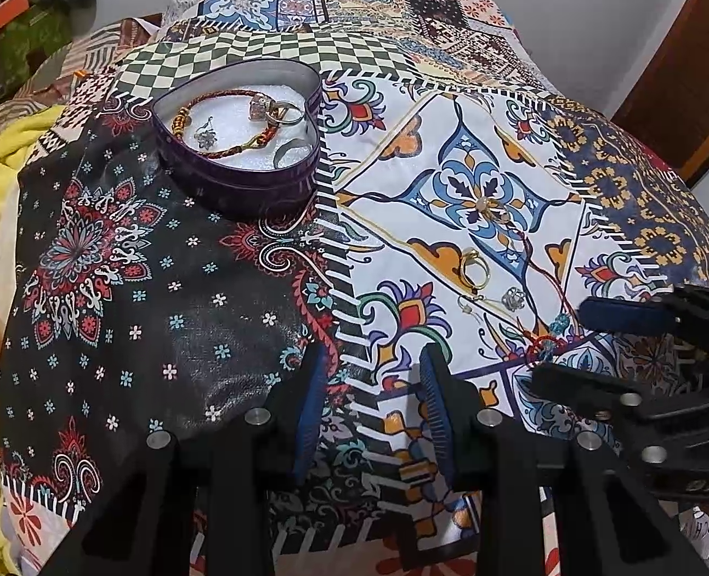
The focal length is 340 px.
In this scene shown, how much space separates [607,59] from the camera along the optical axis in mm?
1222

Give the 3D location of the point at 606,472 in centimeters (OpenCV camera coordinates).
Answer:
(5.5, 4.3, 5.1)

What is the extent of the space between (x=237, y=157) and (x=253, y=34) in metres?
0.204

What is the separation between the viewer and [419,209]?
0.183 meters

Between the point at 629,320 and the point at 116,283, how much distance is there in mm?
252

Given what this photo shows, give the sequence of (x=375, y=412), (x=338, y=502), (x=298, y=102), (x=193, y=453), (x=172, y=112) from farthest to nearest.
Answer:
(x=298, y=102)
(x=172, y=112)
(x=375, y=412)
(x=338, y=502)
(x=193, y=453)

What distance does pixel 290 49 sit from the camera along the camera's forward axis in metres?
0.213

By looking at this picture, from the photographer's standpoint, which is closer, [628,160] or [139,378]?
[139,378]

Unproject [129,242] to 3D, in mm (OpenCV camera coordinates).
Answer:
(-111, -20, 138)

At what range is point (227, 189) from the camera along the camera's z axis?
0.143 m

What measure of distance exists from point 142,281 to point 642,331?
245 millimetres

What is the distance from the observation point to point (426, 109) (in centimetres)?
20.0

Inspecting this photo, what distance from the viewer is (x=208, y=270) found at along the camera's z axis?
14.0cm

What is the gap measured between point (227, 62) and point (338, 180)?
0.481 feet

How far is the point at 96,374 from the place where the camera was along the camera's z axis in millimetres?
108

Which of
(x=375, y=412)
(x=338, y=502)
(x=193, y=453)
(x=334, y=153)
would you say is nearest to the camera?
(x=193, y=453)

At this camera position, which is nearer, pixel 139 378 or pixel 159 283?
pixel 139 378

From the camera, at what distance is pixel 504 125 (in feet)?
0.724

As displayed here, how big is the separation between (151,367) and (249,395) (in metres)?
0.041

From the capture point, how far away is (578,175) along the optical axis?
8.71 inches

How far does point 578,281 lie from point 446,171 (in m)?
0.111

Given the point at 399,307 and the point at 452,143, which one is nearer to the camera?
the point at 399,307

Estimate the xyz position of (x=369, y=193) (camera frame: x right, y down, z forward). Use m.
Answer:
(0.008, -0.051, 0.180)
